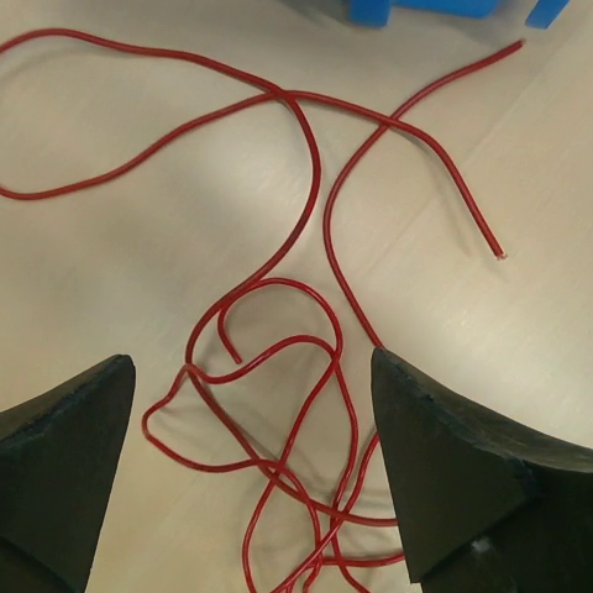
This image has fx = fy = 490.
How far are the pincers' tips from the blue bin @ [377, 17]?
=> About 150 mm straight-line.
